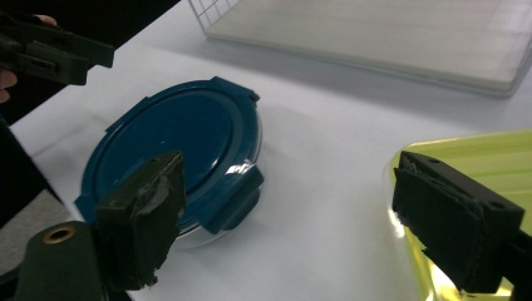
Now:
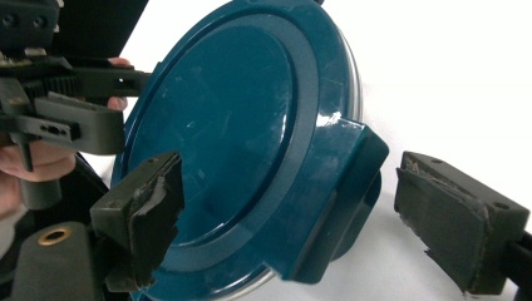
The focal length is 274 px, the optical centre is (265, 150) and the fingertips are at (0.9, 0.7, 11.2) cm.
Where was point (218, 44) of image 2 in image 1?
[189, 103]
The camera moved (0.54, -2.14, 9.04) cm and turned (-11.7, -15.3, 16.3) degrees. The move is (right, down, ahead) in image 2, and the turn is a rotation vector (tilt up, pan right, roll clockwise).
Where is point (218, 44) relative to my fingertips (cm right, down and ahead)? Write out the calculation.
In image 1: (189, 103)
Lens distortion: small
With the camera's turn undone = (189, 103) rotated by (11.7, 15.3, -16.3) degrees = (243, 60)
Shift in x = 243 − 218 = 25 px
Pixels from centre = 243 − 265 = -22 px
Depth = (focal length × move right − pixels from centre × move ahead) / shift = (274 × 0.54 − (-22) × 9.04) / 25 = (147.96 − (-198.88)) / 25 = 346.84 / 25 = 13.9 cm
Right of the camera = (x − centre x) × depth / focal length = (218 − 265) × 13.9 / 274 = -2.4 cm
Down from the camera = (y − centre y) × depth / focal length = (44 − 150) × 13.9 / 274 = -5.4 cm
From the fingertips = (right, down, depth) − fingertips = (-2.4, -5.4, 13.9) − (0.9, 0.7, 11.2) = (-3.3, -6.1, 2.7) cm
Would the fingertips close on that exact spot? no
